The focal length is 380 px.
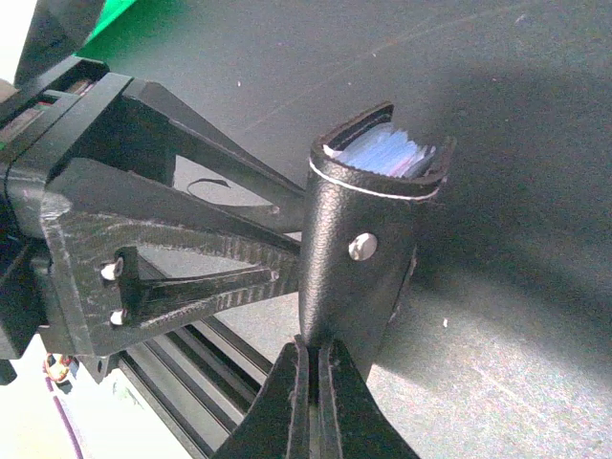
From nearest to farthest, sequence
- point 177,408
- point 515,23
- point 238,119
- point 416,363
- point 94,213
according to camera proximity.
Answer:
point 94,213, point 515,23, point 416,363, point 238,119, point 177,408

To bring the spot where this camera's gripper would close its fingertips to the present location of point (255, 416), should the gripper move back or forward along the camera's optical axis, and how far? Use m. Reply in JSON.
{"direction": "back", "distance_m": 0.038}

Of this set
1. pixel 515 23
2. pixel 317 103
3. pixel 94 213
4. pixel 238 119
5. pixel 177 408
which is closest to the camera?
pixel 94 213

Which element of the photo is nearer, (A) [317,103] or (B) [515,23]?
(B) [515,23]

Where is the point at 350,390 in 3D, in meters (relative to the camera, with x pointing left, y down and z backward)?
(-0.009, 0.028, -0.066)

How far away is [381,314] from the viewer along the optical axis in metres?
0.095

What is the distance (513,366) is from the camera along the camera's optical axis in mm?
137

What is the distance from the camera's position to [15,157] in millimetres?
87

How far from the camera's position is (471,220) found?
146mm

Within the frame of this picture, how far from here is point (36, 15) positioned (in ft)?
0.254

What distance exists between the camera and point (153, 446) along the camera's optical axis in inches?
10.63

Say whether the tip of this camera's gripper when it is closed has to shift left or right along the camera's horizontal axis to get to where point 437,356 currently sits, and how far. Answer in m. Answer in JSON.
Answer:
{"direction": "right", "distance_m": 0.053}

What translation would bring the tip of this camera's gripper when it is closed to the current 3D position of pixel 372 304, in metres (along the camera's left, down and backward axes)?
(-0.014, -0.015, 0.005)

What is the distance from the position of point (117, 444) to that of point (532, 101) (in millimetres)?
360

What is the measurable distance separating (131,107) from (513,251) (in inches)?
5.64

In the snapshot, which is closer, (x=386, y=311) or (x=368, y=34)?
(x=386, y=311)

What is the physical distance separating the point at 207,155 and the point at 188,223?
3.7 cm

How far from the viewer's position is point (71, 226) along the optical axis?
0.280ft

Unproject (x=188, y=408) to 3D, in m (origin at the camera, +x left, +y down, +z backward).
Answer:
(0.076, 0.119, -0.249)

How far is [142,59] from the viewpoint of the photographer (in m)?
0.287

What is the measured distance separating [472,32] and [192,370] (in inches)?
9.52

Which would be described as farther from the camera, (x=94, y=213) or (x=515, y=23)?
(x=515, y=23)

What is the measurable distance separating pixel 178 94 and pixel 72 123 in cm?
17.3

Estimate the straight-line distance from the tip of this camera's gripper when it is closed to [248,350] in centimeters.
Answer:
13.4

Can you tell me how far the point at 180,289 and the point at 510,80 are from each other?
141 millimetres

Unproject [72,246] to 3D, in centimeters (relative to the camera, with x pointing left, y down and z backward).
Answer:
(5.5, 0.4, -8.8)

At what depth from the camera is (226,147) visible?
5.02 inches
